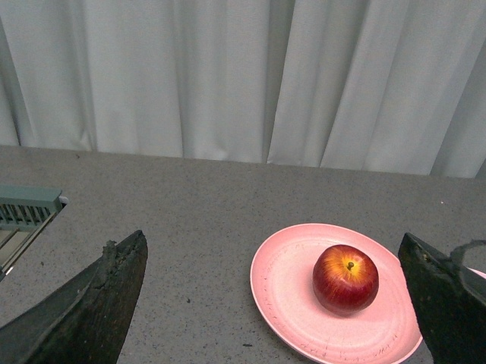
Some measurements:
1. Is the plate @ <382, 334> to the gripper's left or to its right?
The answer is right.
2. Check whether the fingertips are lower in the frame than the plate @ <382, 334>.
No.
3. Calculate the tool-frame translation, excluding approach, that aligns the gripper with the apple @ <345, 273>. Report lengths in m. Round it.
The in-plane displacement from the gripper axis to the apple @ <345, 273> amounts to 0.11 m to the right and 0.20 m down.
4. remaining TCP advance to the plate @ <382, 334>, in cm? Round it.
About 15 cm.
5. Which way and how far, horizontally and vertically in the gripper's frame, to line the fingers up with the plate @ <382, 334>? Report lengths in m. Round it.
Go 0.16 m to the right and 0.27 m down.
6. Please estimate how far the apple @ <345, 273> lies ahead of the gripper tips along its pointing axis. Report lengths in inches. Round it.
Roughly 7 in.
